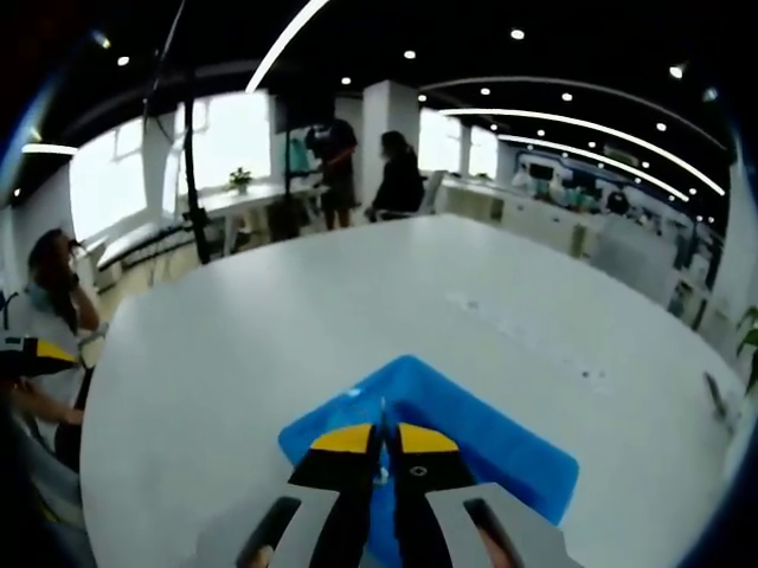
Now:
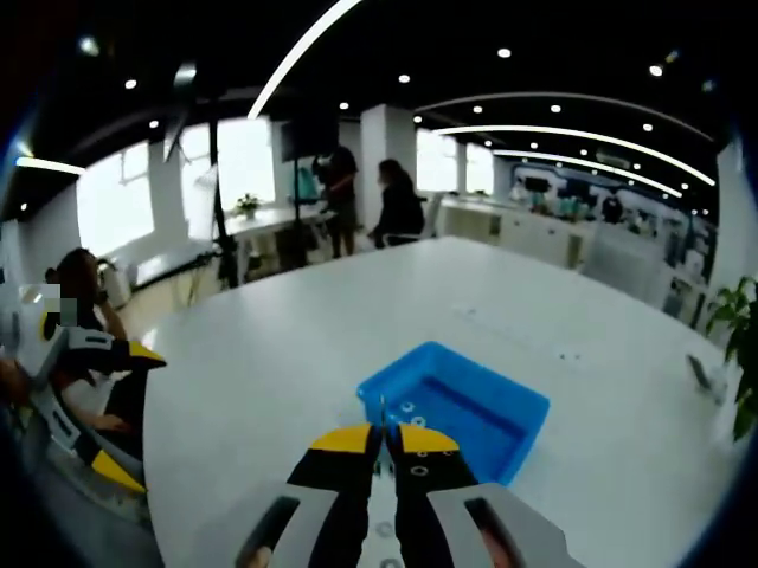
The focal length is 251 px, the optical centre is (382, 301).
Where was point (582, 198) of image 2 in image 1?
[587, 190]
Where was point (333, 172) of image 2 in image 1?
[330, 146]
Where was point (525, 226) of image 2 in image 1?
[528, 212]
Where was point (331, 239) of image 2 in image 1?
[323, 215]
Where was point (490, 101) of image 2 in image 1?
[499, 83]
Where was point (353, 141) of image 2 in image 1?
[354, 117]
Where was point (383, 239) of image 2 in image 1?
[376, 214]
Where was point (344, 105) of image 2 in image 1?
[346, 80]
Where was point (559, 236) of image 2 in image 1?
[563, 225]
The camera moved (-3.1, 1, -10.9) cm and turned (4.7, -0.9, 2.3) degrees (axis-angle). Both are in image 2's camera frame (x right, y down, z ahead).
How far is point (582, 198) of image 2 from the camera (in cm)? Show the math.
Match in image 1: (587, 190)
Lens distortion: too large to triangulate
Depth ≈ 362.4 cm
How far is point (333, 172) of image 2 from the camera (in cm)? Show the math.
Match in image 1: (330, 146)
Lens distortion: too large to triangulate
Depth ≈ 215.2 cm
